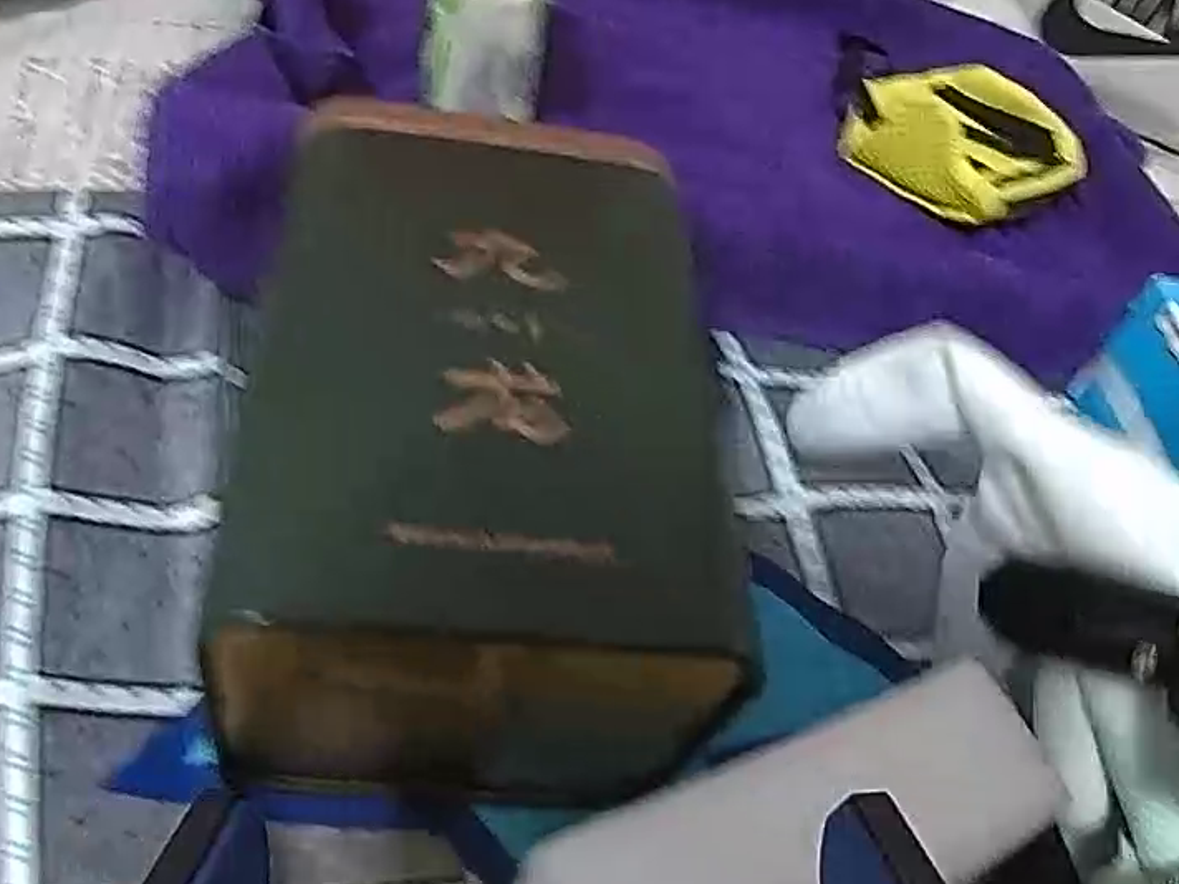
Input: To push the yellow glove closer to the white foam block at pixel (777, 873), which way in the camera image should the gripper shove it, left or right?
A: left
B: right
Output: A
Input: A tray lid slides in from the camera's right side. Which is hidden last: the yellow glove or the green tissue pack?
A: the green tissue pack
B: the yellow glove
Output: A
